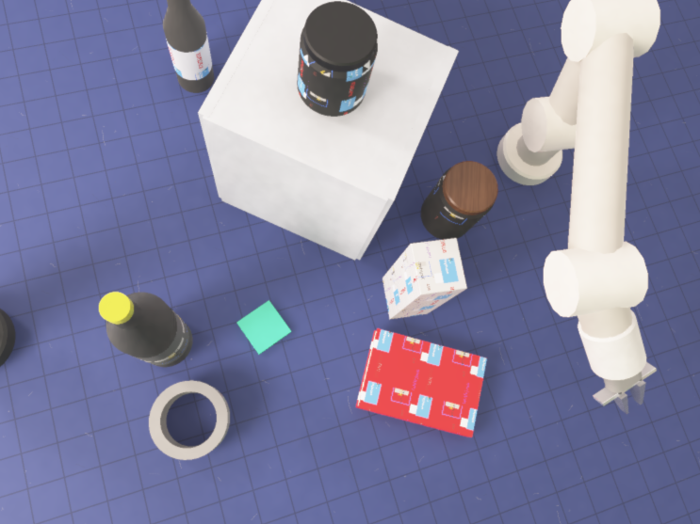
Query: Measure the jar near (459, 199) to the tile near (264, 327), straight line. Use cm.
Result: About 34.7 cm
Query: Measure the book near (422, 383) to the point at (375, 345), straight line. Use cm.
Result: About 9.0 cm
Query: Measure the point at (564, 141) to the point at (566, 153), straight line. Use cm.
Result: About 17.3 cm
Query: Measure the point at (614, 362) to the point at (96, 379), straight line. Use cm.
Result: About 71.1 cm
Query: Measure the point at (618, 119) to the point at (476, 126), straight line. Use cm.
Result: About 34.5 cm
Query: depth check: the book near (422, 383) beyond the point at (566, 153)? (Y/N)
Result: N
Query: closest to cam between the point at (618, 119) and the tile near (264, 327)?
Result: The point at (618, 119)
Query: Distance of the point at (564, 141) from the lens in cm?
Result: About 88.5 cm
